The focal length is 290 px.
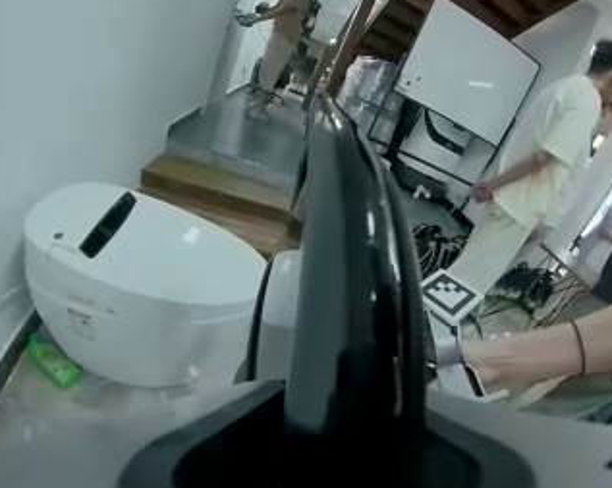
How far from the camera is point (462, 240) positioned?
2.030 metres

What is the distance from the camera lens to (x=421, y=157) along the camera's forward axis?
277.9cm

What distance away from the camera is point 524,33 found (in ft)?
7.095

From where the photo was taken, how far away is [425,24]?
187.9 centimetres

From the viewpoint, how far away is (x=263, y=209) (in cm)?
180.8

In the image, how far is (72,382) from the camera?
756 millimetres

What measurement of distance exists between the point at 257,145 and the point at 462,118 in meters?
1.807

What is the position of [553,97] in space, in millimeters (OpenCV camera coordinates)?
(1085, -651, 958)

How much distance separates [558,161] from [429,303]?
47.80 inches

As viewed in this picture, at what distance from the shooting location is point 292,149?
270.7 centimetres

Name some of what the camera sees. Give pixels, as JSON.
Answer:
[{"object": "backrest", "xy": [342, 301]}]

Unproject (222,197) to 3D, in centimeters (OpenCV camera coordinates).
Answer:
(-51.0, -28.3, 175.0)

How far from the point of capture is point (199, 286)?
2.348ft

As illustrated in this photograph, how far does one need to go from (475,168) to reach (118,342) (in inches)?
121.80

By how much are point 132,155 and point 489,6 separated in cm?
332.2

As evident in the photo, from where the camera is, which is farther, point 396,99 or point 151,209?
point 396,99

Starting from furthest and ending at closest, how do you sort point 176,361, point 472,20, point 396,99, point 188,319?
point 396,99 → point 472,20 → point 176,361 → point 188,319

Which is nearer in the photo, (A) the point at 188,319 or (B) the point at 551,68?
(A) the point at 188,319
